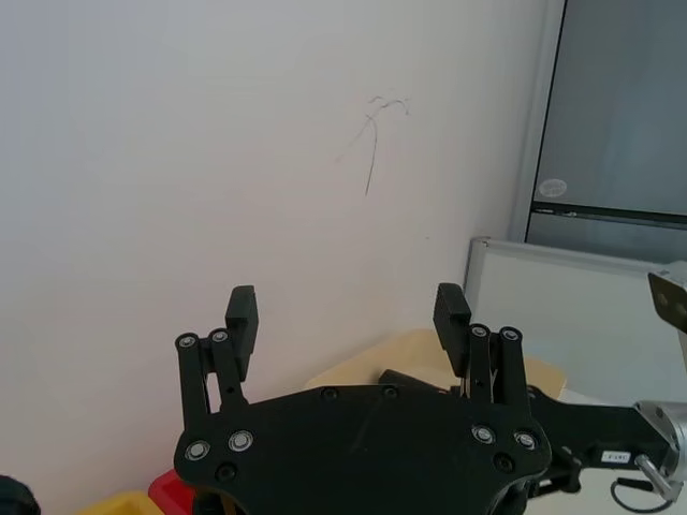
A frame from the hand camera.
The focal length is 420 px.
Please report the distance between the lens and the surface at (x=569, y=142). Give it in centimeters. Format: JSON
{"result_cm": 112.9}
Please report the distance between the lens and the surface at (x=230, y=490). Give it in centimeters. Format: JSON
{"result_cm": 9.8}
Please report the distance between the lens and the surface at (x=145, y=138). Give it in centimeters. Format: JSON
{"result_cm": 34.1}
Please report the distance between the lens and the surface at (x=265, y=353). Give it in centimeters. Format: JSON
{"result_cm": 51.2}
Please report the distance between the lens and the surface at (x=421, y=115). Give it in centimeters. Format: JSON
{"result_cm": 68.3}
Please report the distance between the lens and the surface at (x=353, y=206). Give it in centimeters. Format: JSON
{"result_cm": 59.1}
